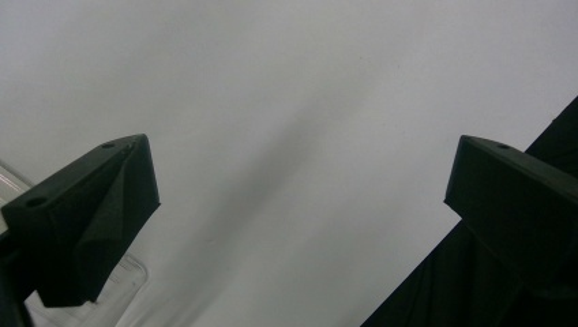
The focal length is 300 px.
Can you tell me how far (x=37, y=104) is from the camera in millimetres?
152

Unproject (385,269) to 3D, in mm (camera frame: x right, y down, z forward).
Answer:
(63, 69, 191)

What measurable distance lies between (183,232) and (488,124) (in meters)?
0.201

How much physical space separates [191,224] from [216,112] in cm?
6.6

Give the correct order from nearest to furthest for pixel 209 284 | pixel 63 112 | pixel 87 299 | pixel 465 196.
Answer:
pixel 87 299 < pixel 465 196 < pixel 63 112 < pixel 209 284

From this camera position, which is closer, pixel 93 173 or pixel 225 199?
pixel 93 173

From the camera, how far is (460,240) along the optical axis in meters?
0.207

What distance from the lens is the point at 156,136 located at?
16.2cm

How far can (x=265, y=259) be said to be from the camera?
0.589 ft

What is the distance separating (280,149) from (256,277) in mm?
80

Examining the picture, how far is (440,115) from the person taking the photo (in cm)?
18.2

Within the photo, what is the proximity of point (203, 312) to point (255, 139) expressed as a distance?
0.110 metres

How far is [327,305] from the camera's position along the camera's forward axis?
0.620ft

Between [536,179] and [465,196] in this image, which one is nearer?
[536,179]

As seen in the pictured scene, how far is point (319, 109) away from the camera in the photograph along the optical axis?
0.564 ft

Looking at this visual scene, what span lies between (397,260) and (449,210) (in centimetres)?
4.7

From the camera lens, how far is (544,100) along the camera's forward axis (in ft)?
0.623

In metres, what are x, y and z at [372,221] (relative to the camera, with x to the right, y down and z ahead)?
(0.054, 0.037, 0.185)

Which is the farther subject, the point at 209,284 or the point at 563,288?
the point at 209,284

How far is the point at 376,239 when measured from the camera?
0.615 feet

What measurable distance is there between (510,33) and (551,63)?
0.116 feet

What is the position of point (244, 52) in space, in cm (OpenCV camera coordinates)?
(-2.4, -6.1, 16.2)

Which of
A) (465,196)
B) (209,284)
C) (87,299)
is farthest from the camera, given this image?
(209,284)
